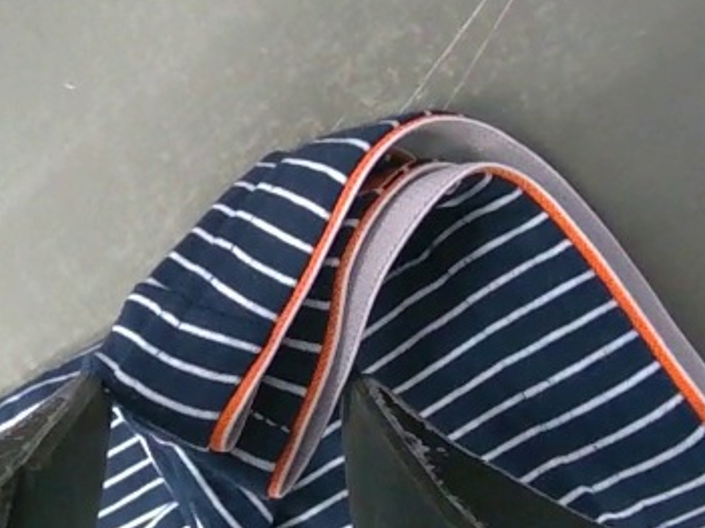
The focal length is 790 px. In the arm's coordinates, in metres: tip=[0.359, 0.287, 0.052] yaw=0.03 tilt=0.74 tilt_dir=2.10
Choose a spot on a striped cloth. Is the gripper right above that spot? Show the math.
Striped cloth: pixel (507, 320)
Spot straight below the gripper: (225, 388)
Error right in the picture ≈ 0.049 m
Error up in the picture ≈ 0.017 m
Picture right, in the arm's axes = (cos(yaw), sin(yaw)) = (cos(0.03), sin(0.03)) = (1.000, 0.030)
Picture up, in the arm's axes = (-sin(yaw), cos(yaw)) = (-0.030, 1.000)
Move = error right · picture right + error up · picture up = 0.049 · (1.000, 0.030) + 0.017 · (-0.030, 1.000) = (0.048, 0.018) m
Target = tip + move = (0.359, 0.287) + (0.048, 0.018) = (0.407, 0.305) m
Length of the move = √(0.048² + 0.018²) = 0.051 m
Lined up (within 0.02 m)? 0.051 ≥ 0.02, so no
